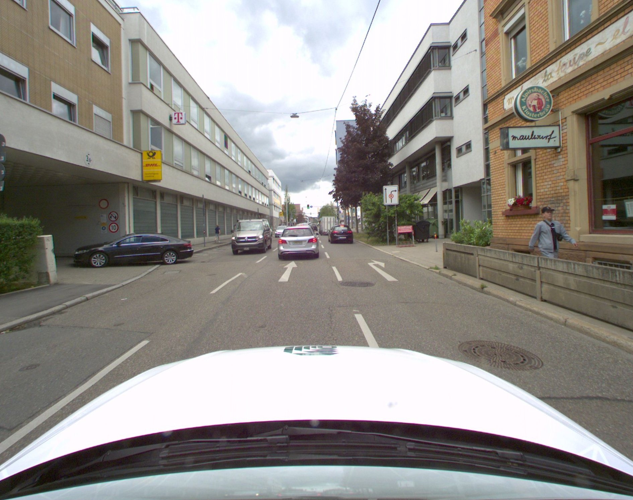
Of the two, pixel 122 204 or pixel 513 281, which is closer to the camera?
pixel 513 281

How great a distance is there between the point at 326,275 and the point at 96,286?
6.34 m

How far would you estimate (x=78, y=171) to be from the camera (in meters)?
13.6

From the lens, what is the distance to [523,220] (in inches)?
355

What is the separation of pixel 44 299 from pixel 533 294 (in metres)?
10.2

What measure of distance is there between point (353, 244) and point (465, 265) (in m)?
14.5

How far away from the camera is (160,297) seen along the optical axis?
740 centimetres

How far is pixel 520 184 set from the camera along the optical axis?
30.8 feet

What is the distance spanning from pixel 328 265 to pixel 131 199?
1286cm

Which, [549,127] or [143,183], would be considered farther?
[143,183]

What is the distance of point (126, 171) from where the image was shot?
1581 centimetres

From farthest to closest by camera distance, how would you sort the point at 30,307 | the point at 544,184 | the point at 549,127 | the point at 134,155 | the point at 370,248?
the point at 370,248, the point at 134,155, the point at 544,184, the point at 549,127, the point at 30,307

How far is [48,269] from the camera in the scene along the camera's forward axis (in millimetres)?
8895

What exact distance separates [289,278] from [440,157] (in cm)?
1881

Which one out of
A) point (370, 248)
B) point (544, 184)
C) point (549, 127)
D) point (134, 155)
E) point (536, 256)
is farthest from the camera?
point (370, 248)

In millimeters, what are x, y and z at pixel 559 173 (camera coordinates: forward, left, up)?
(7586, -5616, 1768)

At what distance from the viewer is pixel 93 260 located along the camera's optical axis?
12.9m

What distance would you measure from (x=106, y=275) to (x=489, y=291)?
1155 cm

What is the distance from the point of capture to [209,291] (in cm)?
787

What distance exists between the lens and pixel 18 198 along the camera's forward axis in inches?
677

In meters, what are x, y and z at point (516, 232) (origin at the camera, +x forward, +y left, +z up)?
(9.37, -5.65, 0.53)

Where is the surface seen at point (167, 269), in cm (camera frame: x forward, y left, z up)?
(1271, 589, -75)

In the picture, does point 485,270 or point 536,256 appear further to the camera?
point 485,270
